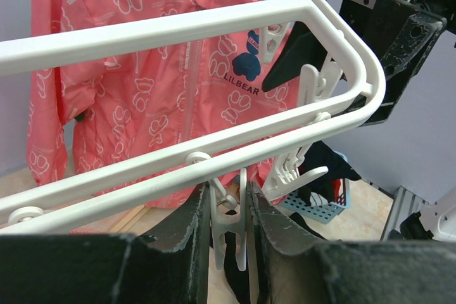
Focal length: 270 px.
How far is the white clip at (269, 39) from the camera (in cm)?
23.1
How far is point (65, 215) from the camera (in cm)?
10.7
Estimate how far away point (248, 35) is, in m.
0.398
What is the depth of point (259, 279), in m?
0.099
